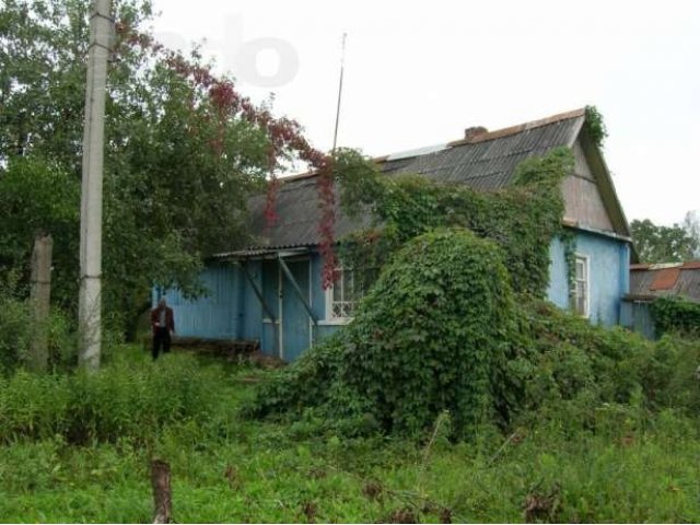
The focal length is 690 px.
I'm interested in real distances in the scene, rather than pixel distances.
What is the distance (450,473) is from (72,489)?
2942mm

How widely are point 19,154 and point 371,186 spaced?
623 centimetres

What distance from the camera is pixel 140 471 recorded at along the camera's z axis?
5.61 m

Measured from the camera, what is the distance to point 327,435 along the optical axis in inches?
288

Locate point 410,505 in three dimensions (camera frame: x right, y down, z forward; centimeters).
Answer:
(42, 167, 475)

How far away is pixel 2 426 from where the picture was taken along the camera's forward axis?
605 centimetres

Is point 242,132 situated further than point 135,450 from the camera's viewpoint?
Yes

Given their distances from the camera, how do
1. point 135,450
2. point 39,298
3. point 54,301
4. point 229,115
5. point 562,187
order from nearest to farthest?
point 135,450 → point 39,298 → point 54,301 → point 229,115 → point 562,187

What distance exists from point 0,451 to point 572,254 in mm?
12060

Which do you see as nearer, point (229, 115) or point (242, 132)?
point (229, 115)

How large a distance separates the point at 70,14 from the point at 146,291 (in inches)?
221

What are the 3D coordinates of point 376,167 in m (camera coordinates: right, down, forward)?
(0.44, -1.56, 11.44)

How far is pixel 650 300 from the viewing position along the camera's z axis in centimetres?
1619

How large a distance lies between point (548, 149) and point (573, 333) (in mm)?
5834

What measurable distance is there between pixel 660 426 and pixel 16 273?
7661mm

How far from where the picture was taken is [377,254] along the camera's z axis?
11.8 metres

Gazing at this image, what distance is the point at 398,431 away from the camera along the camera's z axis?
747 centimetres

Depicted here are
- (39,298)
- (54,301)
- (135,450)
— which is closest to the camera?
(135,450)

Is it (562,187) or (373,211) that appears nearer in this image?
(373,211)

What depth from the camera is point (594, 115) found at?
1510cm

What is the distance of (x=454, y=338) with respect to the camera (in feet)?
25.2

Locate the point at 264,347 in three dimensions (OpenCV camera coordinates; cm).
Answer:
(-212, 209, 1708)

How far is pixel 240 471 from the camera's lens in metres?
5.80
